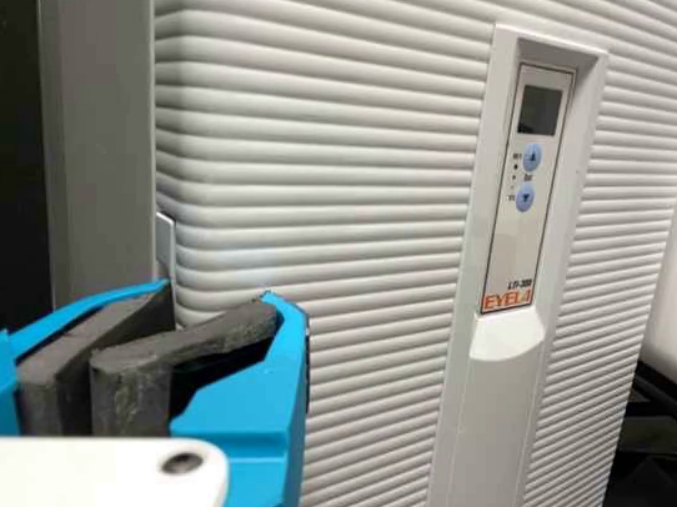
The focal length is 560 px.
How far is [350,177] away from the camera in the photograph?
0.710 ft

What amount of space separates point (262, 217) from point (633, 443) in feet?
1.99

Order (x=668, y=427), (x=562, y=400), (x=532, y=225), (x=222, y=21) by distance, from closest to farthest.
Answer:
1. (x=222, y=21)
2. (x=532, y=225)
3. (x=562, y=400)
4. (x=668, y=427)

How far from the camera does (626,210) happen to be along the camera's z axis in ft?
1.12

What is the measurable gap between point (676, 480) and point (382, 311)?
1.665ft

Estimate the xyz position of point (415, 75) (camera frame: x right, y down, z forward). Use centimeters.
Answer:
(3.0, -6.9, 22.0)

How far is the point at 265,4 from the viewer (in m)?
0.18

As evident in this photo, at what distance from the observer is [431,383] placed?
27.5cm

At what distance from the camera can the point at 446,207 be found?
0.25m

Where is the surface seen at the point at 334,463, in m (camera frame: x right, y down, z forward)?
(-0.002, 0.095, 0.253)

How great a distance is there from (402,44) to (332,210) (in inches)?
2.67

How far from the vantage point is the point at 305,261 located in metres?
0.22

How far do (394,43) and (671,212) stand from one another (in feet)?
0.89

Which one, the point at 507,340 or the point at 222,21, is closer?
the point at 222,21

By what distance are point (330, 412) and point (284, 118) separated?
12.7 cm

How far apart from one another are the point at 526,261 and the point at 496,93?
0.10 metres

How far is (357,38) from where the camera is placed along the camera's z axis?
0.20 m

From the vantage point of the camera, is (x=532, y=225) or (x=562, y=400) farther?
(x=562, y=400)

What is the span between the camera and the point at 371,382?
25.2 centimetres

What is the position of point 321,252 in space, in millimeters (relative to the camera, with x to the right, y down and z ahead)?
(-7, 0, 219)

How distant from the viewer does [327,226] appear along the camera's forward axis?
21.7 centimetres

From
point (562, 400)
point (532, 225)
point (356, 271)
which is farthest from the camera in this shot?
point (562, 400)

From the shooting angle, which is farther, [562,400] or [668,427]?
[668,427]
